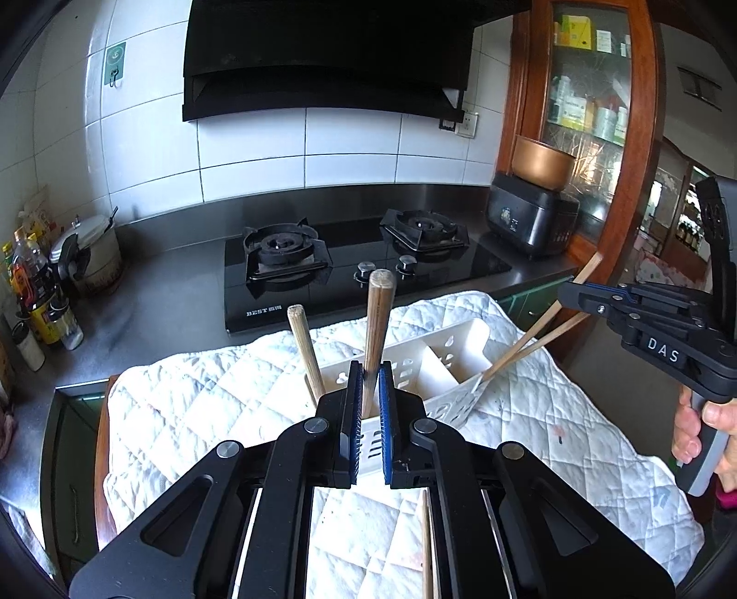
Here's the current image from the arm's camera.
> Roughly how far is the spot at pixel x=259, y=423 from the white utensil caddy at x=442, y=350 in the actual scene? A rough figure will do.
24 cm
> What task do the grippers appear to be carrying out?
They seem to be putting wooden sticks or utensils into a white holder, or taking them out.
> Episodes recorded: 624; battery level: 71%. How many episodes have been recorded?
624 episodes have been recorded.
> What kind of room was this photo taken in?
A home kitchen
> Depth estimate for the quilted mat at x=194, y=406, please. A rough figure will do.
32 cm
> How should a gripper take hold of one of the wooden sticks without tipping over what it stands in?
Grip the stick firmly near its upper end and lift it straight up slowly.
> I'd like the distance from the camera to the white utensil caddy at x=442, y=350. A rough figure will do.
30 cm
